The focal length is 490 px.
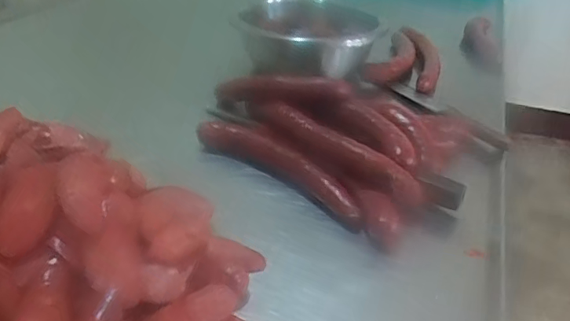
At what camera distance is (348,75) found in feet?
2.821

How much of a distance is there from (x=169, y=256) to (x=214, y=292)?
0.177ft

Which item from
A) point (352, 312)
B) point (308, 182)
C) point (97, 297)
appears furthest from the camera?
point (308, 182)

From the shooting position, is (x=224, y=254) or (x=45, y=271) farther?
(x=224, y=254)

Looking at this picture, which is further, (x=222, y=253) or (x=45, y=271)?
(x=222, y=253)

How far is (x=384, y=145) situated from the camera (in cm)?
60.1

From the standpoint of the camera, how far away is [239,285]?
453mm

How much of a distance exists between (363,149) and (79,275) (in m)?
0.330

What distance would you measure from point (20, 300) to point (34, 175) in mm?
105

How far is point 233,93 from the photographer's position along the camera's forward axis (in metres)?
0.744

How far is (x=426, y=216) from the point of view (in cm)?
58.0

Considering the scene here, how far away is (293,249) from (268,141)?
176 mm

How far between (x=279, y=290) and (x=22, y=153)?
0.916 ft

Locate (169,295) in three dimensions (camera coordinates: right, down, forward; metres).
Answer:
(-0.098, 0.115, 0.421)

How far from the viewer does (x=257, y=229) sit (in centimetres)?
54.5

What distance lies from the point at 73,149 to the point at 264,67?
0.437 m

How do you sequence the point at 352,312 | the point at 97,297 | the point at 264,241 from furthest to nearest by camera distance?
the point at 264,241 → the point at 352,312 → the point at 97,297

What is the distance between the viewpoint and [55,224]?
42.0 centimetres

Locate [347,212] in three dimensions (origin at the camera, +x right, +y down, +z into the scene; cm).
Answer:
(7.1, 5.9, 56.3)

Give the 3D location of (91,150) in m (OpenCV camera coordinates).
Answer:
(-0.215, -0.011, 0.549)

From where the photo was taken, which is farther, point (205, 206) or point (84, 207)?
point (205, 206)

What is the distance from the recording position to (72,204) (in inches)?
16.72

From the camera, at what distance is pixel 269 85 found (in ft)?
2.308
